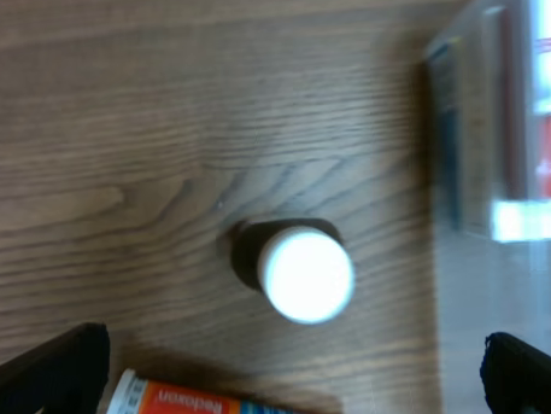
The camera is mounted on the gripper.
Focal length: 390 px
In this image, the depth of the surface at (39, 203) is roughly 0.228 m.
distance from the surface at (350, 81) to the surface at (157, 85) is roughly 0.115 m
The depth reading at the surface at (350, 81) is 0.239 m.
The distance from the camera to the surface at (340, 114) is 0.239 m.
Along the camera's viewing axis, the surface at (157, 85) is 0.231 m out.
